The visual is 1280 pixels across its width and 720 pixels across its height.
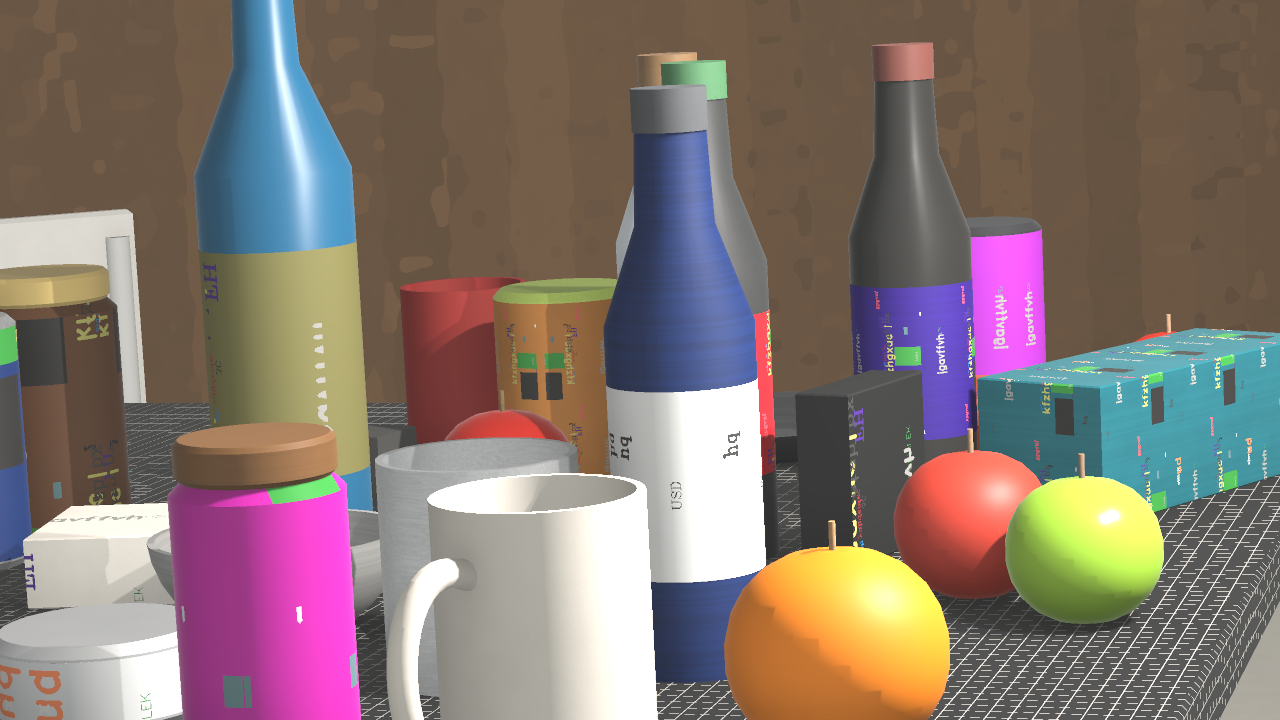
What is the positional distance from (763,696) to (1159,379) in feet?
1.617

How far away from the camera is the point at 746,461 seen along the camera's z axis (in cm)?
121.2

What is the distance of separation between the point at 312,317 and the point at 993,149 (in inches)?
138.61

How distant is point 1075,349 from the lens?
500.4 cm

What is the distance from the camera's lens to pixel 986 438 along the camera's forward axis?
151.5cm

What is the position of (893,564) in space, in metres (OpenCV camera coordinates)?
(0.089, 0.071, 1.083)

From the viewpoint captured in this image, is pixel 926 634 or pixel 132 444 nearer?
pixel 926 634

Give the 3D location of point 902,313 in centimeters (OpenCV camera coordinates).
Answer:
(12.7, -2.3, 150.1)

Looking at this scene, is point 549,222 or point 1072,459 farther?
point 549,222

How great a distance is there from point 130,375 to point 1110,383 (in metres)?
2.248

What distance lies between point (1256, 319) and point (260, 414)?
384.8cm

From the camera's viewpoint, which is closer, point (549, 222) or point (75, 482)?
point (75, 482)

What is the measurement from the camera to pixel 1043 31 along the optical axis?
4919 millimetres

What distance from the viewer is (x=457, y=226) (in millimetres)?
4576

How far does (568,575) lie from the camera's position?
100.1 centimetres

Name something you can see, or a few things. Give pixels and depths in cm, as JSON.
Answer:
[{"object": "bottle", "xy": [914, 254], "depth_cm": 149.7}, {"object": "jar", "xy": [69, 386], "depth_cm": 155.3}]

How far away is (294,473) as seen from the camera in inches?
42.80

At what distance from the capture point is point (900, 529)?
1.327m
